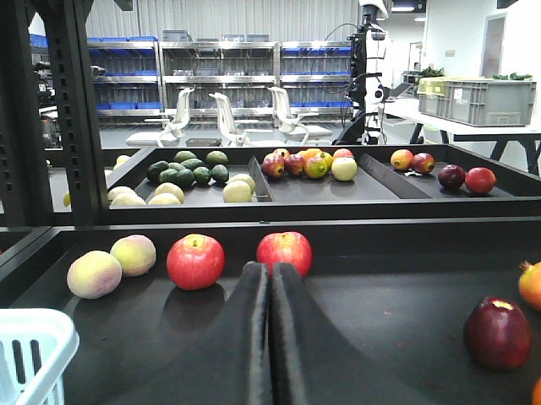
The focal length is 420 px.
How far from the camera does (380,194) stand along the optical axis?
1.25 m

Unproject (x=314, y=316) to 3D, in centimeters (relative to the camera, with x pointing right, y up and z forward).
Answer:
(1.0, -2.7, 8.7)

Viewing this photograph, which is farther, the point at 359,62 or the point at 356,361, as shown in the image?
the point at 359,62

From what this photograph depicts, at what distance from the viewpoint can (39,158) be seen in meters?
0.85

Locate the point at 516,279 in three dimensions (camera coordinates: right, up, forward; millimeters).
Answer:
(440, -160, 749)

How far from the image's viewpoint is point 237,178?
113.6cm

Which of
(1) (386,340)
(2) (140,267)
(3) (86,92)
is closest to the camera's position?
(1) (386,340)

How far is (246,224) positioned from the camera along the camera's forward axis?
0.83 metres

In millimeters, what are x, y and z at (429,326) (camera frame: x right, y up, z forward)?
(235, -199, 614)

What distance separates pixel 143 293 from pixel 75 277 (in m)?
0.11

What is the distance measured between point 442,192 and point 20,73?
43.50 inches

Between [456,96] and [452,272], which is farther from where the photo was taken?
[456,96]

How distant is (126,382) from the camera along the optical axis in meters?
0.51

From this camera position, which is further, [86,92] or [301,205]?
[301,205]

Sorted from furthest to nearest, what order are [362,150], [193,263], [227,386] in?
1. [362,150]
2. [193,263]
3. [227,386]

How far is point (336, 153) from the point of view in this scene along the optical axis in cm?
152.2

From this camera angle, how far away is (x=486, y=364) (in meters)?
0.51

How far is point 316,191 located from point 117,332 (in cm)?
77.0

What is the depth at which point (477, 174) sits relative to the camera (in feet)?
3.94

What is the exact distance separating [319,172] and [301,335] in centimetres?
131.9

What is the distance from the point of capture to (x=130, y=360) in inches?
21.67

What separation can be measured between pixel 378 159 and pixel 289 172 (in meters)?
0.39

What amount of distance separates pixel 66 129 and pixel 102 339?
0.41 metres
